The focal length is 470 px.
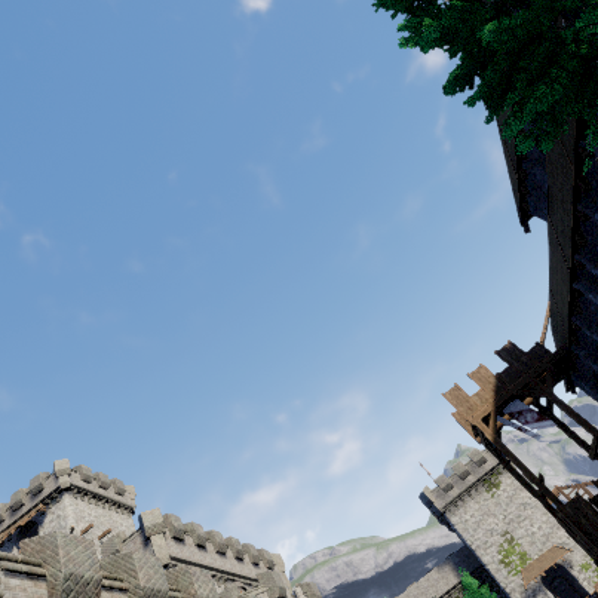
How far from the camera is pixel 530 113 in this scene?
34.1 feet

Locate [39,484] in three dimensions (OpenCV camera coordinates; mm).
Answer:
(-25839, 18594, 45430)

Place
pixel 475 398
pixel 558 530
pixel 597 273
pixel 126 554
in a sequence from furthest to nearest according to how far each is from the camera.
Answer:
pixel 558 530
pixel 475 398
pixel 597 273
pixel 126 554

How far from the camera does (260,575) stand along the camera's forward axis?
110 ft

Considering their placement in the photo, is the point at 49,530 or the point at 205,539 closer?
the point at 205,539

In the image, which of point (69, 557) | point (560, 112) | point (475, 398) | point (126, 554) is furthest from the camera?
point (475, 398)

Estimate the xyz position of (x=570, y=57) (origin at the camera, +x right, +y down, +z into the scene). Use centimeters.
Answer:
(558, -493, 1026)

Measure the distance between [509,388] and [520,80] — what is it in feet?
65.4

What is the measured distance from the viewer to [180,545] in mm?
33301

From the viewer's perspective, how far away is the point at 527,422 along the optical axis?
25659 mm

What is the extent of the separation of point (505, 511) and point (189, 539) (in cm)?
3647

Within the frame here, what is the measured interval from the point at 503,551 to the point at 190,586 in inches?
1837

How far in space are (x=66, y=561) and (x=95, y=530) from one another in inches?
1552

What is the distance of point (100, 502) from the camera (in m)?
48.3

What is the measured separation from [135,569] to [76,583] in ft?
8.65

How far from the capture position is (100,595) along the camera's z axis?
465 inches

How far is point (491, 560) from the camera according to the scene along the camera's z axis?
50.4 m

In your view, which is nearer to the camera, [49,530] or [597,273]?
[597,273]

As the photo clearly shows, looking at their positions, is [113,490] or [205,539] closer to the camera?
[205,539]

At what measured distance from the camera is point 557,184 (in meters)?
20.5

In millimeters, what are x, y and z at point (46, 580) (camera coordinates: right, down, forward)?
(-6228, 6987, 11146)

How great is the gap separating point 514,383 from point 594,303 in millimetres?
6313

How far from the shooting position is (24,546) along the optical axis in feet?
39.5
